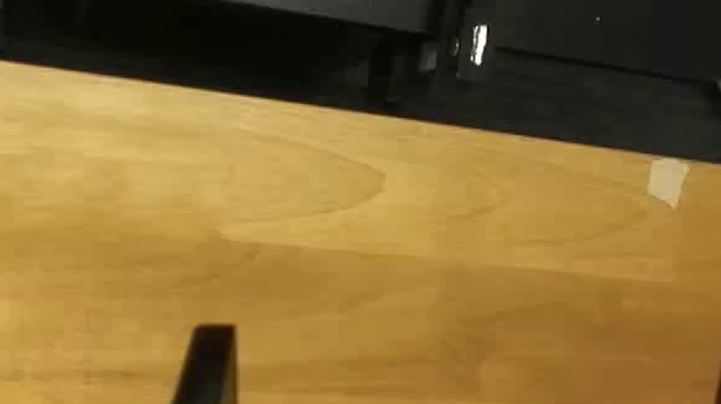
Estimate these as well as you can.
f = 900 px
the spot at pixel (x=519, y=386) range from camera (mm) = 497
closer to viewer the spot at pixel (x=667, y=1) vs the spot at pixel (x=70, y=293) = spot at pixel (x=70, y=293)
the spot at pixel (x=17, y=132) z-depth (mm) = 407
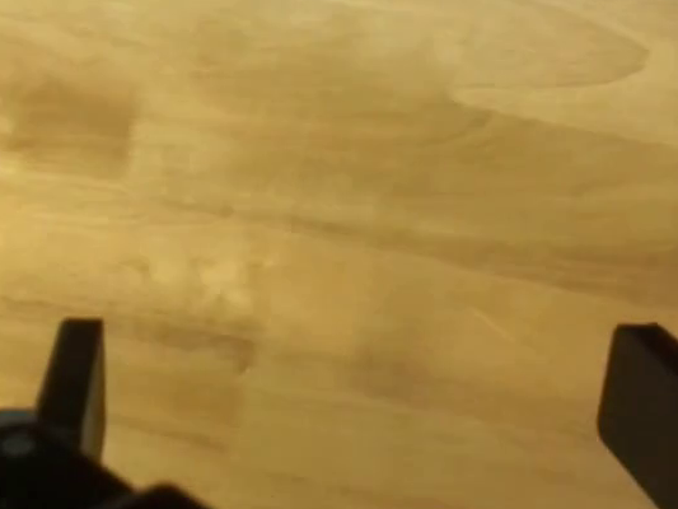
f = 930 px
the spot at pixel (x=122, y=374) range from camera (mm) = 457
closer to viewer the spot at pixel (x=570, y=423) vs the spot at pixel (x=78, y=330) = spot at pixel (x=78, y=330)
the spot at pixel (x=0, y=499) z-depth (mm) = 102
